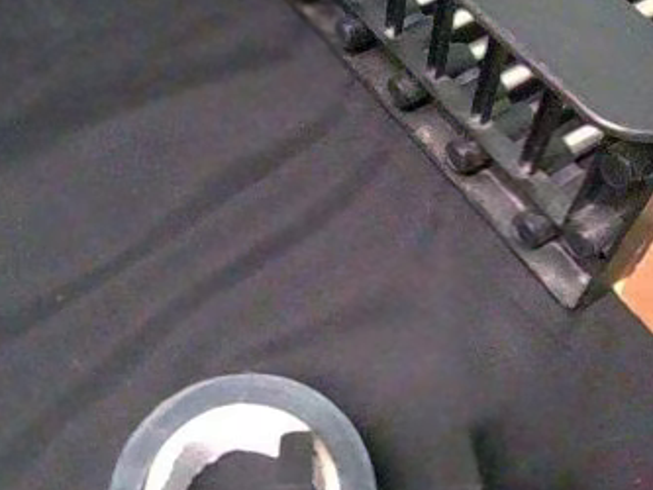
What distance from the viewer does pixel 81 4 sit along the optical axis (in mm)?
294

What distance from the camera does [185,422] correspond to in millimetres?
188

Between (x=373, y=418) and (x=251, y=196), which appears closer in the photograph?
(x=373, y=418)

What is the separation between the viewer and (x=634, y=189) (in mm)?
177

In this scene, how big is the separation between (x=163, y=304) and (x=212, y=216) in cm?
3.3

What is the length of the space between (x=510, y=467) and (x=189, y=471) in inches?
3.21

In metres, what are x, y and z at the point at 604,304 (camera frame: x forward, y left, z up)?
(0.224, -0.081, -0.017)

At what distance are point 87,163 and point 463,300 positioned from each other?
129 mm

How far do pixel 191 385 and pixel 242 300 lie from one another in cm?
2.9

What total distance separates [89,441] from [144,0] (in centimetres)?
17.2

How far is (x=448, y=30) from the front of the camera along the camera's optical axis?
0.758ft

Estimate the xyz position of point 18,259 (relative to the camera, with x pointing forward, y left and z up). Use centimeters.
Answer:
(23.4, 9.2, -0.4)

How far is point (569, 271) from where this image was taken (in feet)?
0.721

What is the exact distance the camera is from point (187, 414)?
0.189 meters

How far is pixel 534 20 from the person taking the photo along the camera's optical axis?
6.38 inches

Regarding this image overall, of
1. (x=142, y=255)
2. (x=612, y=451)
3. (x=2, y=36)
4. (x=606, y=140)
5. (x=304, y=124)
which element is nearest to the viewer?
(x=606, y=140)

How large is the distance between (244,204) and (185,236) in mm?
21

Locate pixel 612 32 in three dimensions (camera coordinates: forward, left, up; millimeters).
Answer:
(160, -60, 45)

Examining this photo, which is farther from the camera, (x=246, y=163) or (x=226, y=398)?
(x=246, y=163)

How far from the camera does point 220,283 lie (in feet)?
0.751

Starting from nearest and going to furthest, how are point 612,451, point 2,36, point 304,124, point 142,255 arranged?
point 612,451 < point 142,255 < point 304,124 < point 2,36

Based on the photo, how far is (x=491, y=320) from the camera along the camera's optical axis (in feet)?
0.726

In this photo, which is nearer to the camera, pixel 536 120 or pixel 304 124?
pixel 536 120
